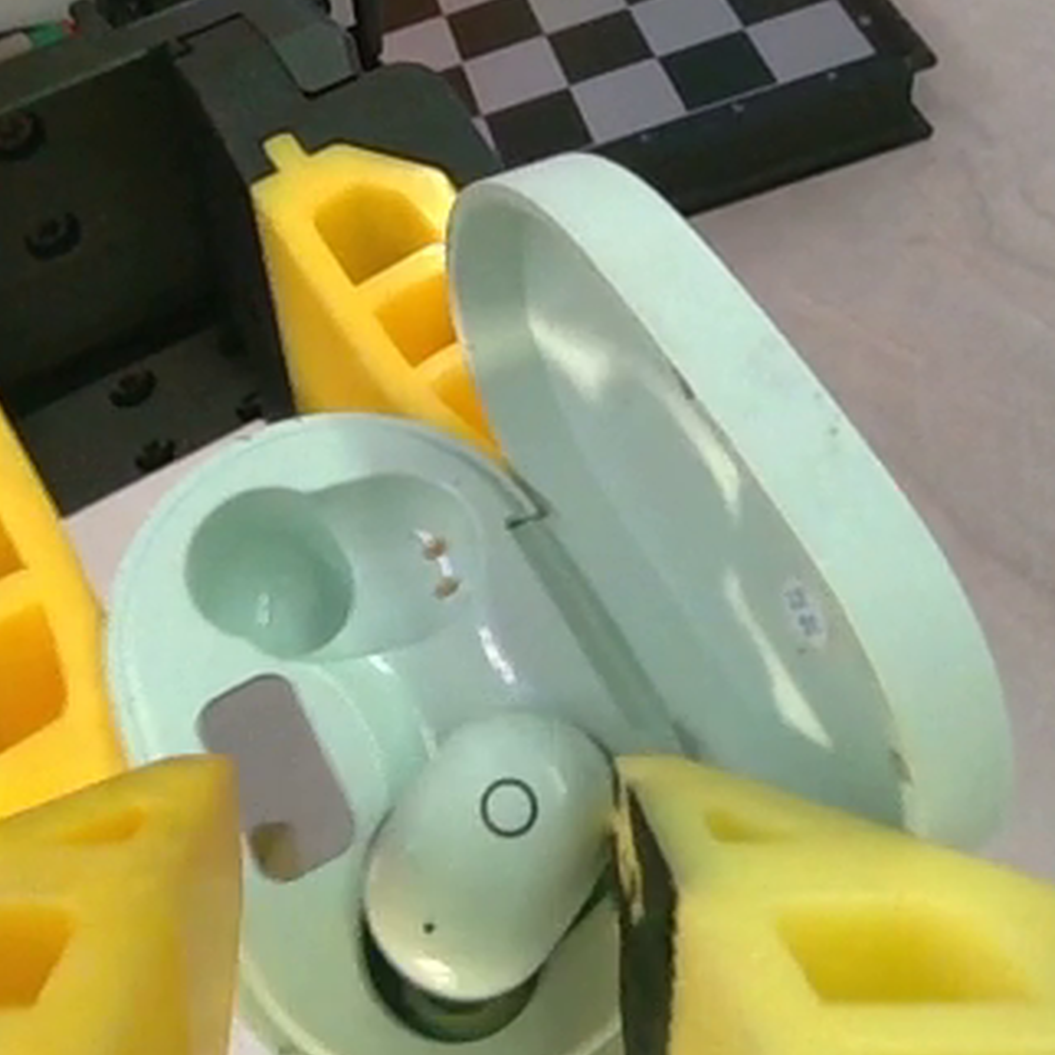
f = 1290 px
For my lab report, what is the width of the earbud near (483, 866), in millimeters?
That'd be about 15 mm.
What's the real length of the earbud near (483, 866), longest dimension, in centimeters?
Approximately 2.2 cm.
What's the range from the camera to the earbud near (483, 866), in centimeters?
9.1 cm.
